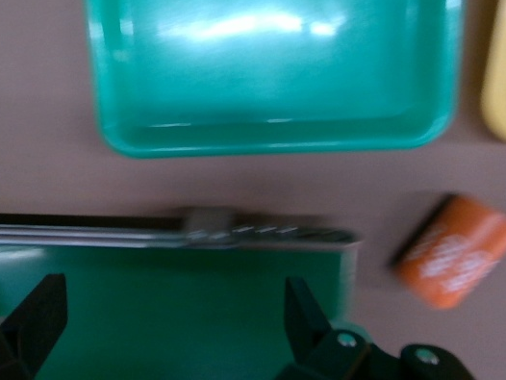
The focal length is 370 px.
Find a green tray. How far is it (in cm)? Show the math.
Location: (244, 36)
Edges: (88, 37), (460, 37)
Span in pixels = 460 - 88 = 372 px
Real span ≈ 25.2 cm
Depth = focal length × real span / span in pixels = 370 × 25.2 / 372 = 25.1 cm
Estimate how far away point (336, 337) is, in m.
0.105
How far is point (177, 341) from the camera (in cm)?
25.6
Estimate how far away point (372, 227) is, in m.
0.302
